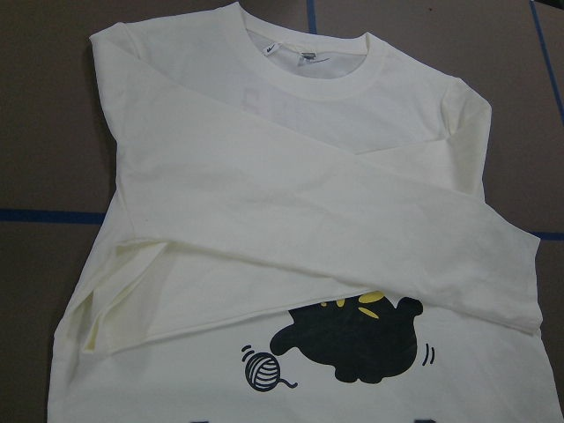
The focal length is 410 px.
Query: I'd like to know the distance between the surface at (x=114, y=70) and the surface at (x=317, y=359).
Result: 32.6 centimeters
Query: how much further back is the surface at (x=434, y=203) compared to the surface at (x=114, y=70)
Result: 7.4 centimeters
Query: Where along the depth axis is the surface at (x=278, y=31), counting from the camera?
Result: 46.8 centimeters
